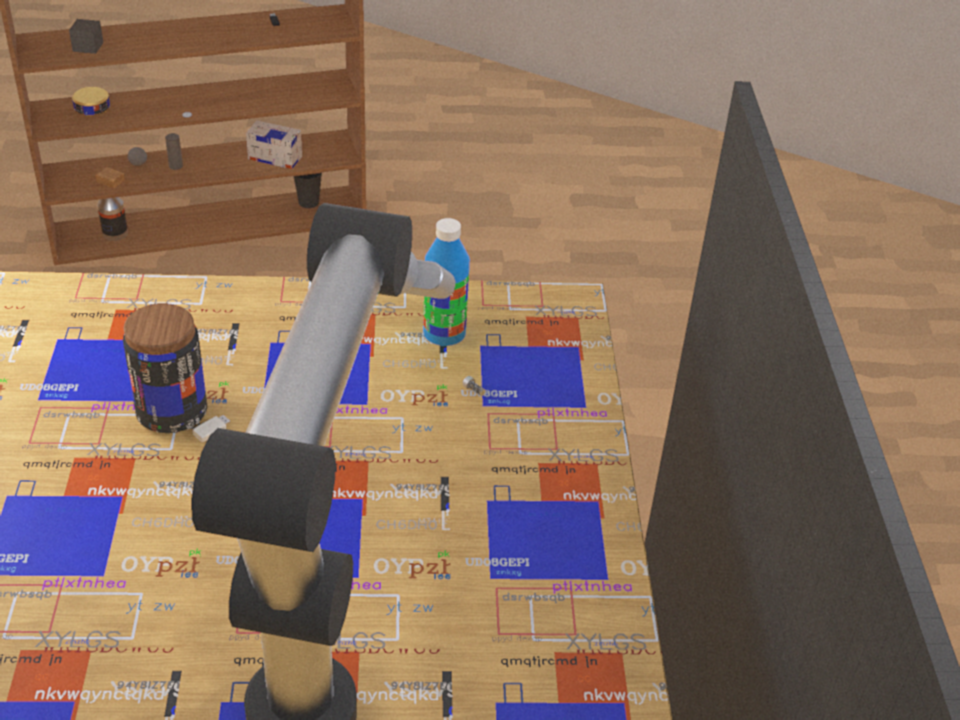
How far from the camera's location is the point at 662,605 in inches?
81.24

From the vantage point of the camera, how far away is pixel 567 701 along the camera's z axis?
132.8 centimetres

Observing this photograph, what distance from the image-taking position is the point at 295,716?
4.094 feet

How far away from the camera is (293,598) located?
1.12m

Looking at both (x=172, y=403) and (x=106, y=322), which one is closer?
(x=172, y=403)

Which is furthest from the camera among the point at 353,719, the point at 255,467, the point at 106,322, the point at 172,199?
the point at 172,199

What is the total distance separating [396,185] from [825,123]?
1.24m

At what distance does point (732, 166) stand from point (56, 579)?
0.94 m

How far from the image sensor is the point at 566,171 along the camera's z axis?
12.348 feet

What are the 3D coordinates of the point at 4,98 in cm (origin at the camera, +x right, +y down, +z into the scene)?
(-140.8, -77.4, 391.7)

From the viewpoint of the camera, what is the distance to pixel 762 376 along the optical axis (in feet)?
4.91

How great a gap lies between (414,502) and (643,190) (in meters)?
2.34

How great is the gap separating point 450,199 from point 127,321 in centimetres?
217.5

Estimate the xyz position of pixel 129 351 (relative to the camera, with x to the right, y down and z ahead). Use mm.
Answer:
(-400, -10, 1509)

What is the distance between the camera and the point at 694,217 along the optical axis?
3.62 meters

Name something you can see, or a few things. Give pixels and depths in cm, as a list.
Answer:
- plug (209, 427): 158.1 cm

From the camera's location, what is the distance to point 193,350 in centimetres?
152.5

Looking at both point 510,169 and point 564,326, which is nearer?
point 564,326
